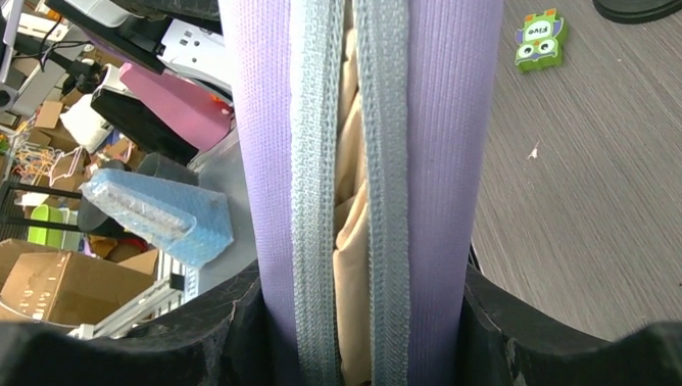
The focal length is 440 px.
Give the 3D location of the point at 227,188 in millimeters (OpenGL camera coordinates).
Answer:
(-206, 8, -827)

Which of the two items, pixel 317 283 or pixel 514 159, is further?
pixel 514 159

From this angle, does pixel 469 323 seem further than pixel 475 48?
Yes

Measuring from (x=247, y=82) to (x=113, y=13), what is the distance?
1.528 feet

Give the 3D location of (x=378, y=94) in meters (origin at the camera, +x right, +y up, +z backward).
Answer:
(0.006, 0.015, -0.066)

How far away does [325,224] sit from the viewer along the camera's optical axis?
0.244 feet

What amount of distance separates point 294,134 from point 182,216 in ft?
2.225

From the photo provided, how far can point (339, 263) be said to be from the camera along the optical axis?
75 mm

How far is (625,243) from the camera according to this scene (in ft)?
1.215

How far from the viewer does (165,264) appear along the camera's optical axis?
2.837 ft

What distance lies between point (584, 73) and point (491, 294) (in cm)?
45.2

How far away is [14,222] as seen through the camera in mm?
1870

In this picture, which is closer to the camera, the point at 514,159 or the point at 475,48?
the point at 475,48

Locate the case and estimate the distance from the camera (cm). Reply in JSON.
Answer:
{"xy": [452, 109], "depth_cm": 6.9}

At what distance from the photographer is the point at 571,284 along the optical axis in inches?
15.25

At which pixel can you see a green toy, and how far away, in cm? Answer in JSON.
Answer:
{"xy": [539, 40], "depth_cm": 48.6}

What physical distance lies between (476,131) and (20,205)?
310.4 centimetres

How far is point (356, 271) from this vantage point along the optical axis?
76 mm

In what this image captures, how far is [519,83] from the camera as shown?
19.88 inches
